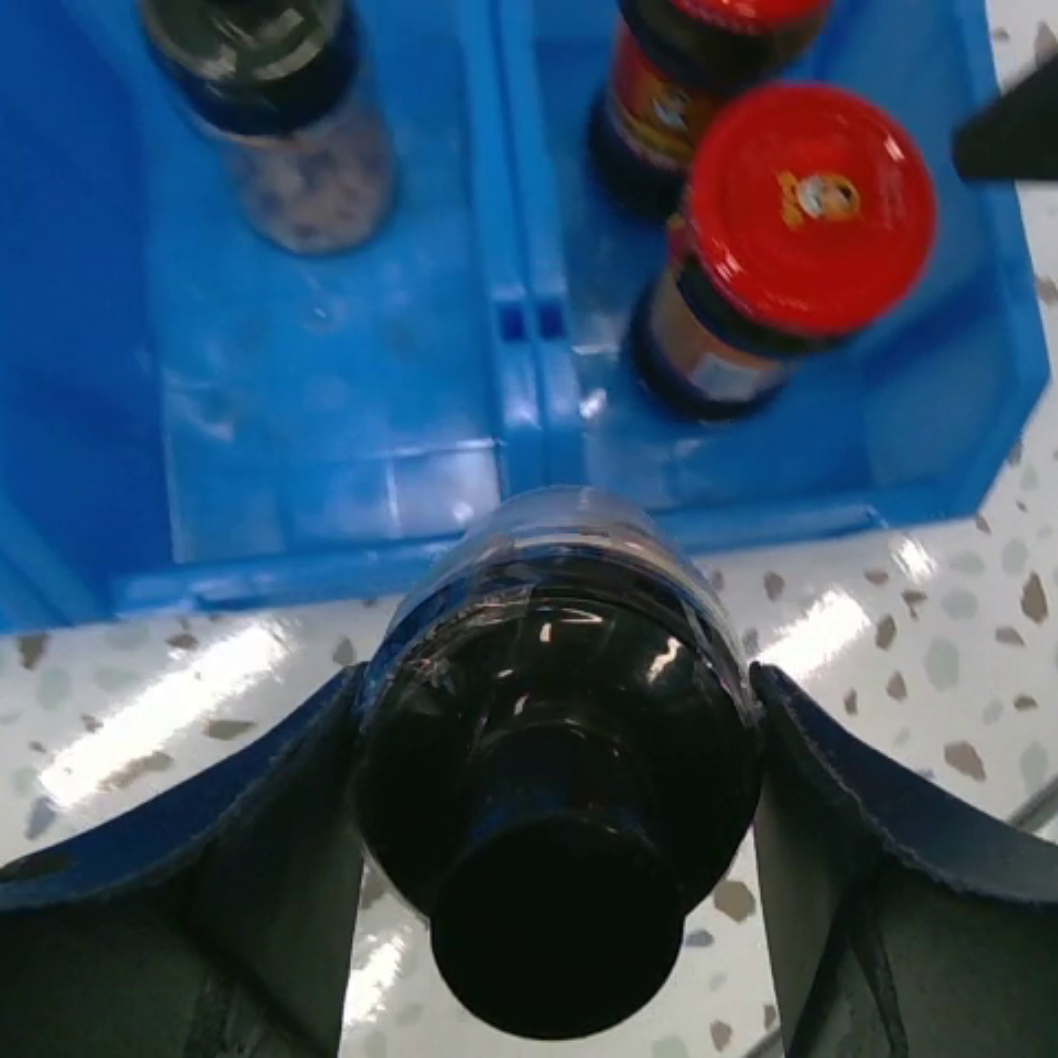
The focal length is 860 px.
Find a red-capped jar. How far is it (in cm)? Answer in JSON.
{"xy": [686, 54], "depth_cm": 24.4}
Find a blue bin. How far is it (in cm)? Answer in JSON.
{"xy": [162, 413], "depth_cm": 32.5}
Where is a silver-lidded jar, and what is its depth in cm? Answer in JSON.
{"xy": [270, 76], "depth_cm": 23.3}
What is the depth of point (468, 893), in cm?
8.4
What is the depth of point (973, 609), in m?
0.359
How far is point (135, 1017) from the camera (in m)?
0.064
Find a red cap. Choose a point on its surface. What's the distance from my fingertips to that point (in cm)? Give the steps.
Where the fingertips would meet: at (572, 678), depth ≈ 14.8 cm
Red cap: at (814, 210), depth ≈ 21.9 cm
Forward = object depth - fingertip depth = 21.9 - 14.8 = 7.1 cm
Right of the fingertips ≈ 5.8 cm
Down from the fingertips ≈ -10.8 cm
Distance = √(forward² + right² + down²) = √(7.1² + 5.8² + (-10.8)²) = 14.2 cm
